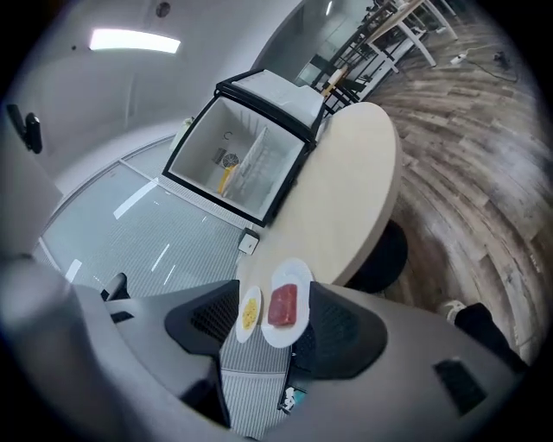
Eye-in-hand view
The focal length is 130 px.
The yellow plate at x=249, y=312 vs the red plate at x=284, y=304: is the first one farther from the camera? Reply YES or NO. YES.
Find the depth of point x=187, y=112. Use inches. About 81.4 in.
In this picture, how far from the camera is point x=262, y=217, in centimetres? Close to 51.7 cm.
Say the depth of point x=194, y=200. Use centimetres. 111.9 cm from the camera.
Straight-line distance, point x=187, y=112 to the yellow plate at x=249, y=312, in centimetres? Straight line: 370.3 cm.
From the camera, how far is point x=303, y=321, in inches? It's roughly 6.1 in from the lens.
